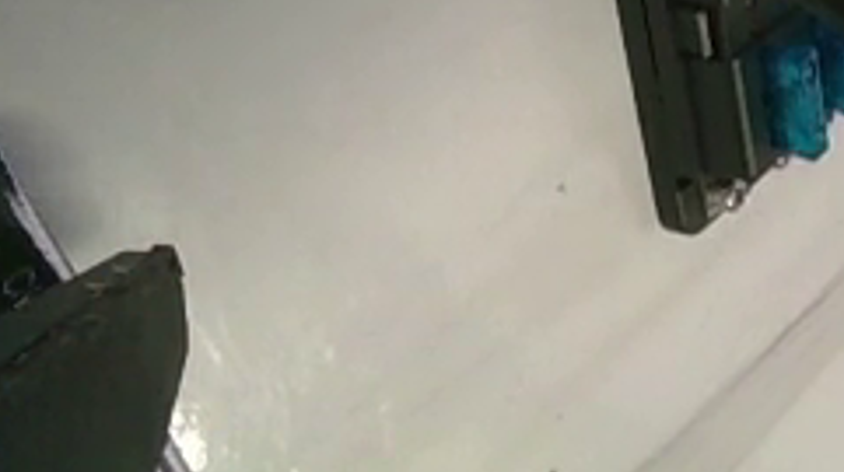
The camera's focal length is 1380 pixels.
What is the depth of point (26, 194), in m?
0.152
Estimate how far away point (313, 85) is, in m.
0.180
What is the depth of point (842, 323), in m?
0.301
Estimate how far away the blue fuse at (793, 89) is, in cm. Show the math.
Real size ~ 2.0 cm
Endpoints: (787, 40), (802, 158)
Size in the image = sqrt((802 - 787)**2 + (158 - 40)**2) = 119 px
Depth = focal length * real size / size in the image = 1380 * 2.0 / 119 = 23.2 cm
